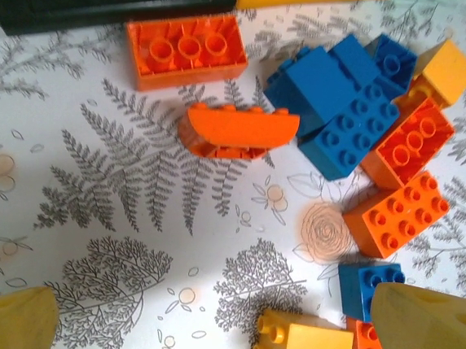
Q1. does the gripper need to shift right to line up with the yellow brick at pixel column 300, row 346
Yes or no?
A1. Yes

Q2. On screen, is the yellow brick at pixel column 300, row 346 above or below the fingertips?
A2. The yellow brick at pixel column 300, row 346 appears below the fingertips in the picture.

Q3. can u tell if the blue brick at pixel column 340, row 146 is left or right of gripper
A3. That's right.

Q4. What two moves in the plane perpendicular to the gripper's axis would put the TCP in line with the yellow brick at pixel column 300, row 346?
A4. Shift 4.5 cm to the right and 7.2 cm down.

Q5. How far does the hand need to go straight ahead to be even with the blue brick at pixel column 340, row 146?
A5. 11.6 cm along the approach axis.

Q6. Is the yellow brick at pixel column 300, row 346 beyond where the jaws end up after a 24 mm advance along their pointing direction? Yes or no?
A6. Yes

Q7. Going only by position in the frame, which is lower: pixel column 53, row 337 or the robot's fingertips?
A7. Pixel column 53, row 337 is lower in the frame.

